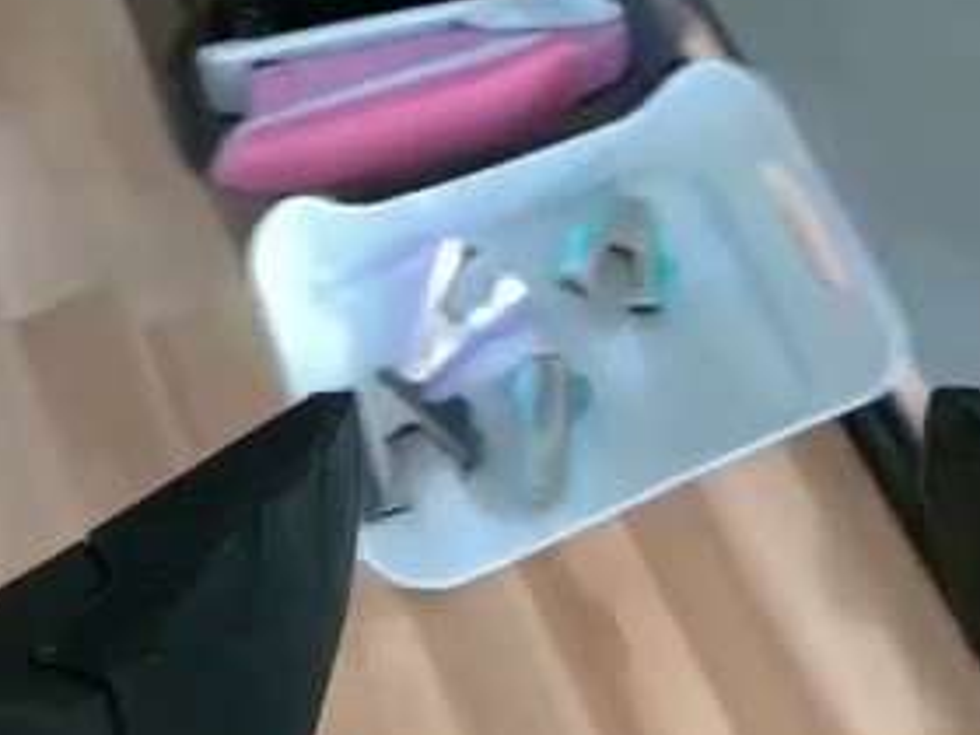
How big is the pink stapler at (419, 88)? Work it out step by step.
Physical span ≈ 15.8 cm
Edges: (238, 123), (626, 50)
Span in pixels = √((626 − 238)² + (123 − 50)²) = 395 px
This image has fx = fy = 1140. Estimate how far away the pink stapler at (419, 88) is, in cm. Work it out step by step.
Depth = focal length × physical span ÷ span in pixels = 1140 × 15.8 ÷ 395 = 45.6 cm
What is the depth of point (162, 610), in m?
0.064
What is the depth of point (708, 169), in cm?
46.4
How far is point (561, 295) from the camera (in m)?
0.456
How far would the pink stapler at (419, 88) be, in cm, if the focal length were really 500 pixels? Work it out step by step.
Depth = focal length × physical span ÷ span in pixels = 500 × 15.8 ÷ 395 = 20.0 cm
